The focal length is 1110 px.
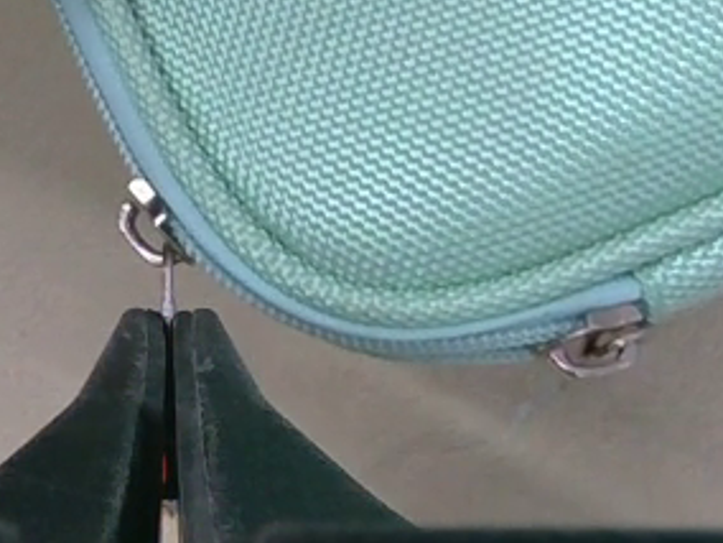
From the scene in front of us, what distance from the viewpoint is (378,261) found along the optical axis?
14.0 centimetres

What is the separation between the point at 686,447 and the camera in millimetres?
233

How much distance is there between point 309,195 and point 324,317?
0.051ft

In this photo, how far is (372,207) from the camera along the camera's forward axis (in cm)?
13.9

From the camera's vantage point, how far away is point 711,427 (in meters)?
0.233

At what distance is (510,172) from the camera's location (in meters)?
0.138

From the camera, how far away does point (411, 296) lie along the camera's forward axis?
0.141 metres

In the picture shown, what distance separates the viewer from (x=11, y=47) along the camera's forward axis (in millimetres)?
226

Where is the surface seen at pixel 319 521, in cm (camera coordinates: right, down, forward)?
(-0.3, 1.8, 8.0)

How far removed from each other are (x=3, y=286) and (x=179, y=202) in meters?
0.100

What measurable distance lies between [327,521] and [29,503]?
0.072ft

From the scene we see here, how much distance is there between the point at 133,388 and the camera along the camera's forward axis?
10.9 cm

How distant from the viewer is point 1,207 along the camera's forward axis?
0.226 metres

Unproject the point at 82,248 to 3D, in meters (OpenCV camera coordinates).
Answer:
(-0.059, -0.005, 0.227)

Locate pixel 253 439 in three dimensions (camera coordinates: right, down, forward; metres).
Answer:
(-0.010, 0.015, 0.099)
